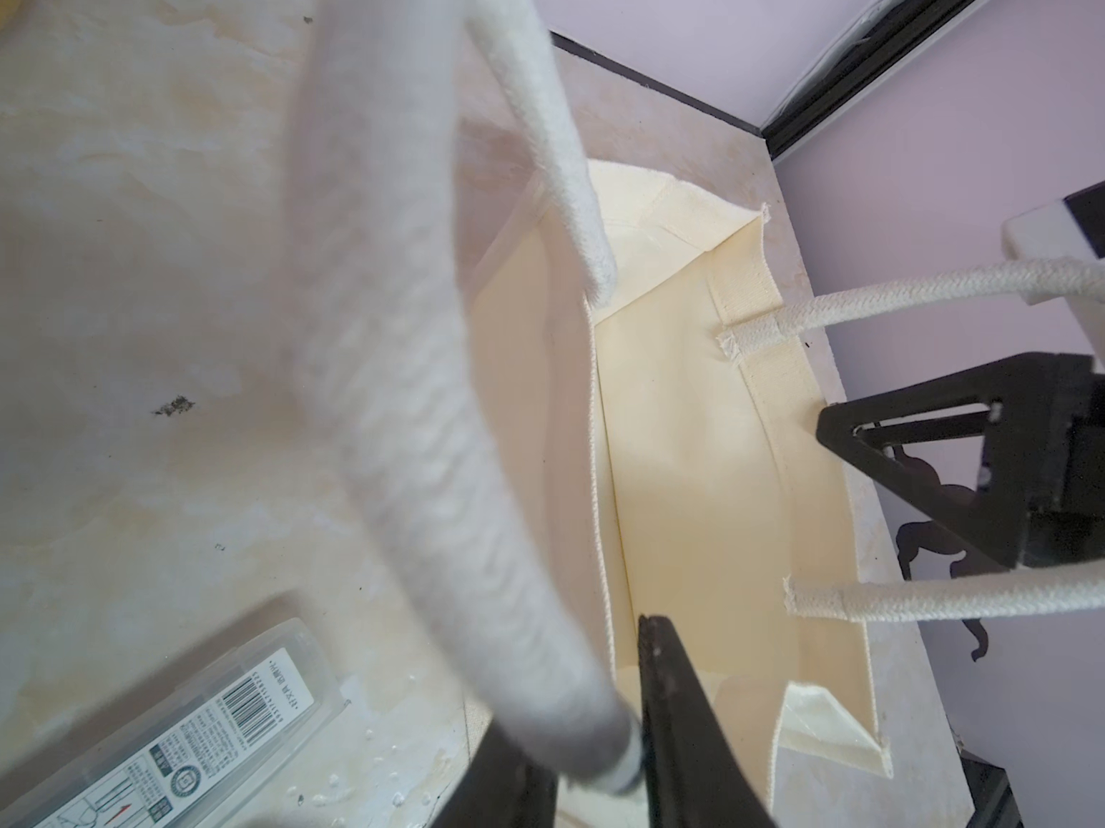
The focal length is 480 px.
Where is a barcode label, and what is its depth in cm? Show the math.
Pixel: (244, 701)
Edges: (237, 685), (265, 734)
Size in pixels = √((265 − 237)² + (734 − 685)²) = 56 px
Actual size ≈ 2.1 cm
Distance = focal length × actual size / size in pixels = 480 × 2.1 / 56 = 18.0 cm
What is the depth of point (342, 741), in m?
0.204
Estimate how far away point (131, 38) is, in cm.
23.2
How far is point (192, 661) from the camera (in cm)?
18.5
